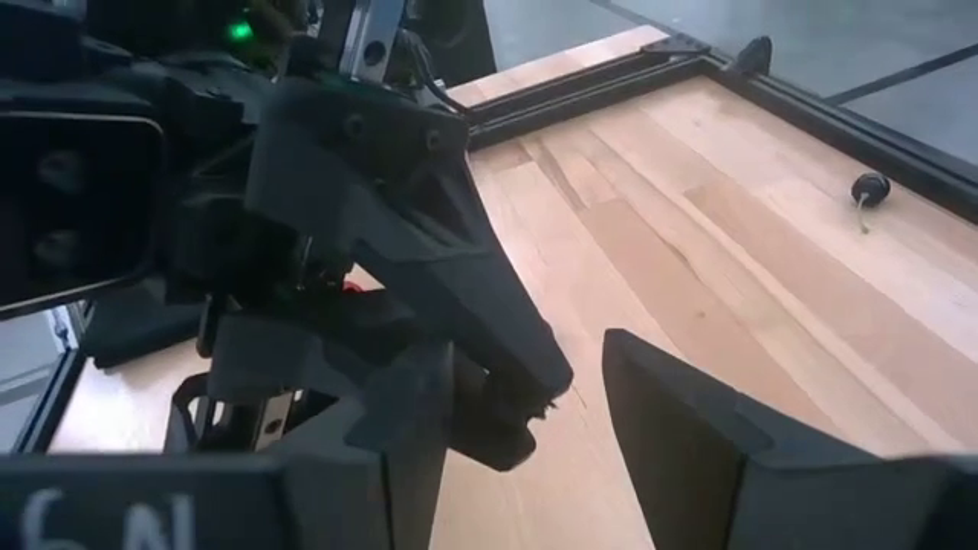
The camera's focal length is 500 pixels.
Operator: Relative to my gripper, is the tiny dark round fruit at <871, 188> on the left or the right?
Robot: Easy: right.
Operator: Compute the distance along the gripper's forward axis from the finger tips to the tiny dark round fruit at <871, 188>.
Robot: 285 mm ahead.
